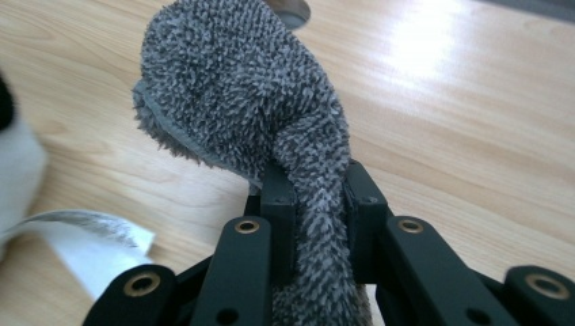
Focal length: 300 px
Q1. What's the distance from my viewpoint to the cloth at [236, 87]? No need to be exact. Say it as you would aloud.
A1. nine centimetres

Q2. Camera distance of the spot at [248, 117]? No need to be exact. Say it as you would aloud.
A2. nine centimetres

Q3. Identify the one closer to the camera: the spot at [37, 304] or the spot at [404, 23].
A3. the spot at [37, 304]

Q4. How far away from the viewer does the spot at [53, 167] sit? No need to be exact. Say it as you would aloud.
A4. eighteen centimetres

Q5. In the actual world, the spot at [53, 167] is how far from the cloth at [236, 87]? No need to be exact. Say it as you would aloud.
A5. sixteen centimetres

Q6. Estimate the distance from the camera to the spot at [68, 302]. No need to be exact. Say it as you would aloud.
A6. fifteen centimetres

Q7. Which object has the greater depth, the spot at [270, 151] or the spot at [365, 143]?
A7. the spot at [365, 143]

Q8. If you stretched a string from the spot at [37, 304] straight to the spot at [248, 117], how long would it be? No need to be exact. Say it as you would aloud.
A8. fifteen centimetres

